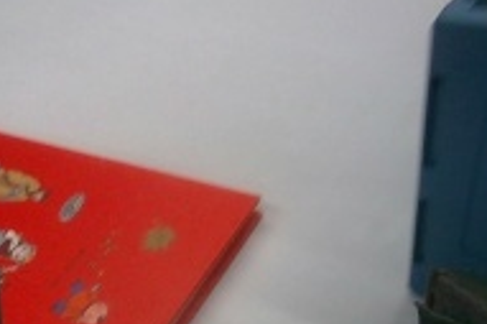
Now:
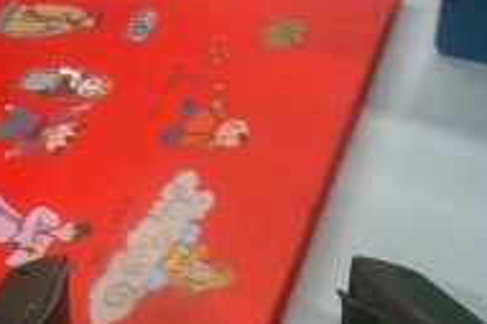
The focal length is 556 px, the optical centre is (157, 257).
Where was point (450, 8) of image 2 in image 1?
[416, 266]
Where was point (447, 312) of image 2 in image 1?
on the gripper
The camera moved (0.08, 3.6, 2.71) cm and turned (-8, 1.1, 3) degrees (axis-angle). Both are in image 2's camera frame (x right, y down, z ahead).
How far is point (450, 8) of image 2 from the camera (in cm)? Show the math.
In image 1: (416, 266)
Lens distortion: small
Corrected for the turn = (416, 266) rotated by (8, -1.1, -3) degrees = (404, 175)
Disparity in y = 175 - 8 = 167 px
Pixels from centre = 175 - 257 = -82 px
Depth = (focal length · move down - pixels from centre · move ahead) / disparity = (556 · 3.6 - (-82) · 2.71) / 167 = (2001.6 - (-222.22)) / 167 = 2223.82 / 167 = 13.3 cm
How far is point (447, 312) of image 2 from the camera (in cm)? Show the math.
In image 1: it moves with the camera, so can't triangulate
Depth ≈ 7.4 cm
